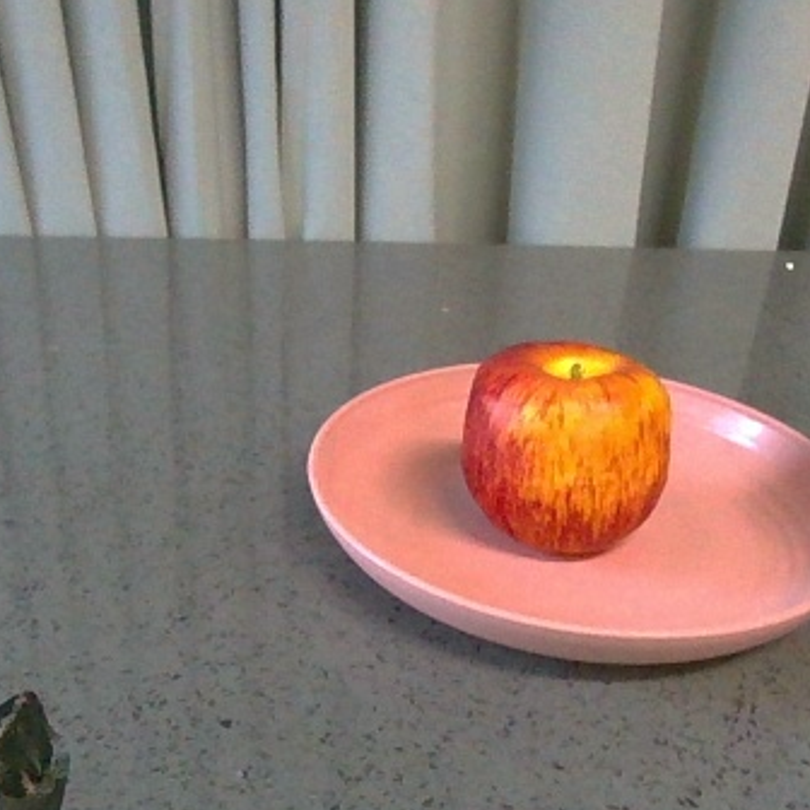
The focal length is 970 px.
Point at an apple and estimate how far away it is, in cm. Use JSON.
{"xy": [567, 447], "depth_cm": 29.9}
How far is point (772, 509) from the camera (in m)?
0.354
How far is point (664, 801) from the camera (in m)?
0.245
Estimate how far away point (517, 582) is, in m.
0.321
